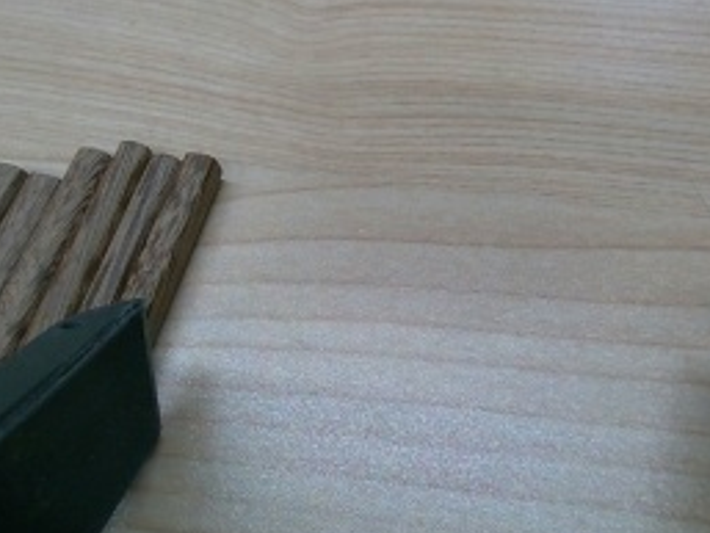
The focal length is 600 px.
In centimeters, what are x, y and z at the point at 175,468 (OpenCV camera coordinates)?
(-2.8, 3.2, 9.5)

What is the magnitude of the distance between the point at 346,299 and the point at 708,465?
0.211 ft

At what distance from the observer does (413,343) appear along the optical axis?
0.336ft

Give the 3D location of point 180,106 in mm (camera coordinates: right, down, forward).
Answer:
(-37, -34, 131)

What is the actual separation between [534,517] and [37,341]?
0.073 meters

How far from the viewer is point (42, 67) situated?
0.139m

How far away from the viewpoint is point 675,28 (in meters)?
0.135

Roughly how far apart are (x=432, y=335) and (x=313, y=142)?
1.91 inches

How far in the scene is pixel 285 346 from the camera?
0.104 meters

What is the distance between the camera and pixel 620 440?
0.092 meters

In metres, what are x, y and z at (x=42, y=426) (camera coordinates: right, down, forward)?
(-0.032, 0.016, 0.063)

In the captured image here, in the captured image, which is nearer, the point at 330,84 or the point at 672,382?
the point at 672,382

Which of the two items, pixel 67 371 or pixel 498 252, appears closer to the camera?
pixel 67 371

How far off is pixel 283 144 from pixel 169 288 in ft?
0.126

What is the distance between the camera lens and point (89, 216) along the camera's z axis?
111 mm

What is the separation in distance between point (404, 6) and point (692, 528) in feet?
0.401

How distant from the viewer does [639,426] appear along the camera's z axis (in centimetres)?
9.3

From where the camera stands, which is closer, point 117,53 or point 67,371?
point 67,371

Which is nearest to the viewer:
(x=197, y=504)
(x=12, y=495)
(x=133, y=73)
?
(x=12, y=495)

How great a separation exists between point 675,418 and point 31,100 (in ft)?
0.466

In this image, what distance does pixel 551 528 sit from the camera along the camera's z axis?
0.087m

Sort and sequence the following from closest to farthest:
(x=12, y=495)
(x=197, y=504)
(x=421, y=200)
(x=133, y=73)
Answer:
(x=12, y=495) < (x=197, y=504) < (x=421, y=200) < (x=133, y=73)

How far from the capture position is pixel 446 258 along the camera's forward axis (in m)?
0.110
